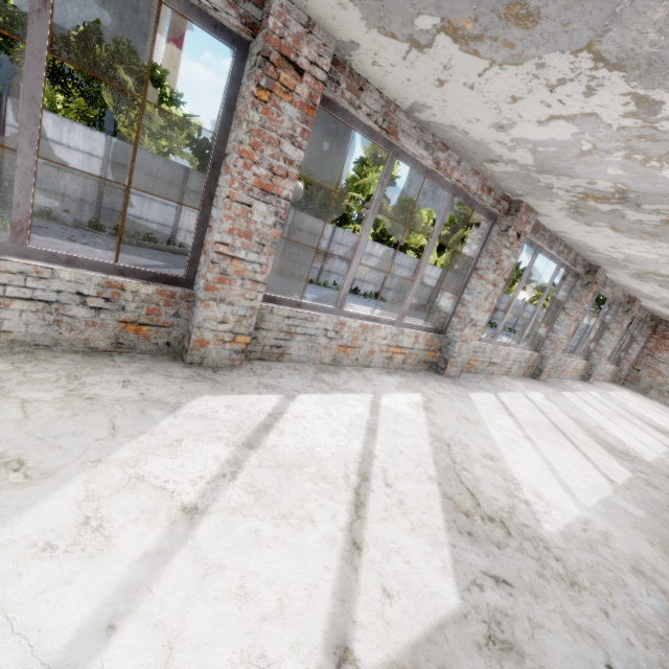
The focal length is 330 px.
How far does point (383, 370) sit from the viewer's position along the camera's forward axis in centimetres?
531

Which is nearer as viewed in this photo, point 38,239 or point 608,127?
point 608,127

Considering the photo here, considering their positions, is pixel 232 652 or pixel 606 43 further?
pixel 606 43

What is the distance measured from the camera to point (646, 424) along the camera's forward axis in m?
8.34

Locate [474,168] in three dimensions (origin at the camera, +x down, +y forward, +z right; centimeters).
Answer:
(-234, 472, 197)

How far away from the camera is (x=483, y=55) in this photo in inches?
96.5

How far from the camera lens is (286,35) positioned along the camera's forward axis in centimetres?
268

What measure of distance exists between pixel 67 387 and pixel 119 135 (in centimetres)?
7820

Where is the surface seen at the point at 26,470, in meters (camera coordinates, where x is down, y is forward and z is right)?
(0.71, 1.74, -1.60)

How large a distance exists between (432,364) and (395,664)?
16.4 ft

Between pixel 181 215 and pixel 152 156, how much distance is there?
103 inches

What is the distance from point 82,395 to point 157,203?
618 inches

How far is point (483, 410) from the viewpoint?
16.9ft

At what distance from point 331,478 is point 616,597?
83.4 inches

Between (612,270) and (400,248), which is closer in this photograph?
(612,270)

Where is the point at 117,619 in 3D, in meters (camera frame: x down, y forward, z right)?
(1.10, 1.29, -0.84)

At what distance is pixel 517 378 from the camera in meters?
8.31

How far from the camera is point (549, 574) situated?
231cm

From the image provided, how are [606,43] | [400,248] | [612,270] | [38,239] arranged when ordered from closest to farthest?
[606,43] < [612,270] < [38,239] < [400,248]

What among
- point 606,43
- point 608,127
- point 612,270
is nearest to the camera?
point 606,43

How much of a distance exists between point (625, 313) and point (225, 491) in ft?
45.8

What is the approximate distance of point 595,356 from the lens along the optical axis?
38.4 feet

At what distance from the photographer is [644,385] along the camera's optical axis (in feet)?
47.3
